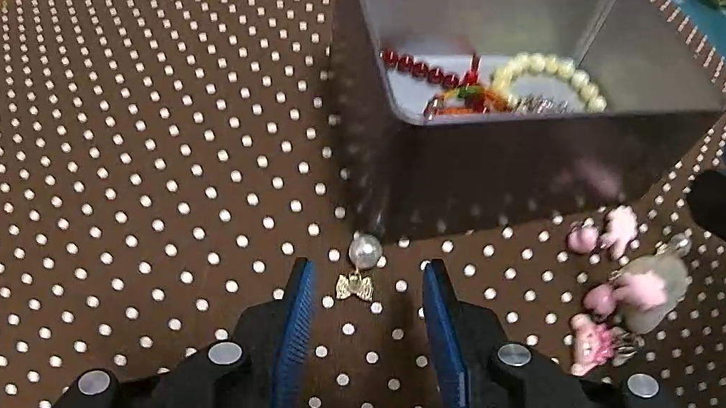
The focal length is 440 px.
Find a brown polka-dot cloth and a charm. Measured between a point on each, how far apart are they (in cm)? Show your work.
Brown polka-dot cloth: at (132, 174), depth ≈ 15.6 cm
Charm: at (365, 250), depth ≈ 14.3 cm
Offset across the image ≈ 9.6 cm
Depth offset = 15.6 - 14.3 = 1.3 cm
Distance = √(offset across the image² + depth offset²) = √(9.6² + 1.3²) = 9.7 cm
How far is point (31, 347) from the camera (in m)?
0.110
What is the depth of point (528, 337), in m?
0.140
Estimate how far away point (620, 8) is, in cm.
18.1
